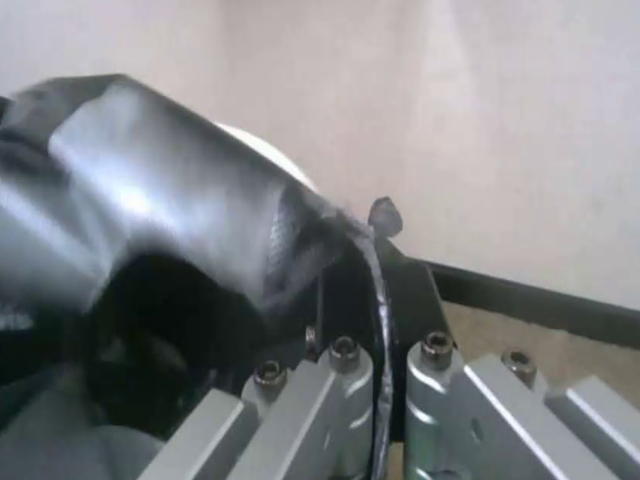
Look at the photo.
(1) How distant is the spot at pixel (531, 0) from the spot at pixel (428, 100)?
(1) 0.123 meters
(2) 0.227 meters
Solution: 1
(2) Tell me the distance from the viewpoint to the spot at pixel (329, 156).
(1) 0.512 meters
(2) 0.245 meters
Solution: 1
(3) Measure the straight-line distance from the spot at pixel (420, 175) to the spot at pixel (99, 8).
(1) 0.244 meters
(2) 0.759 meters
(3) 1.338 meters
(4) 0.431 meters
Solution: 4
